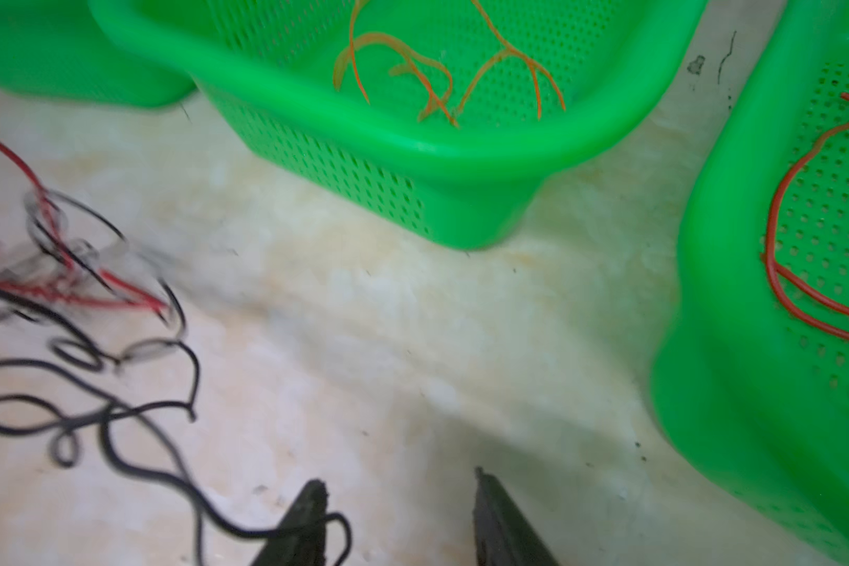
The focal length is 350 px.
[INFO] the end basket seen at 707,327 fingertip range: 8.4 centimetres
